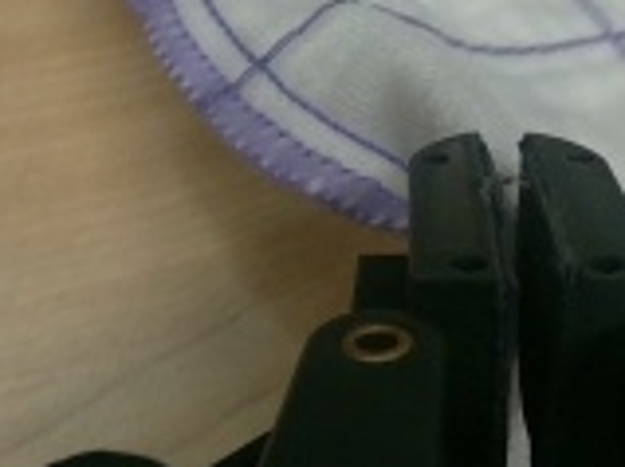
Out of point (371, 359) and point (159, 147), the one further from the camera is point (159, 147).
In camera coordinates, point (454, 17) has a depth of 175 mm.
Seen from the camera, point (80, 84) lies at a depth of 164 mm.
